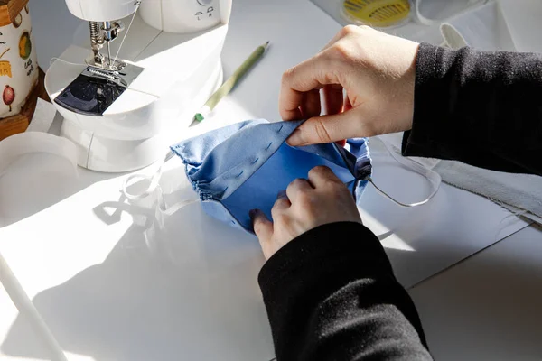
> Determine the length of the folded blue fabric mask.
16.8 centimeters.
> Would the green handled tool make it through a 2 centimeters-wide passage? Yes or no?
Yes.
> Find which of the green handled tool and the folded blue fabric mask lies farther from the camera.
The green handled tool.
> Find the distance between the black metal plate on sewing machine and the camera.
93.9 centimeters.
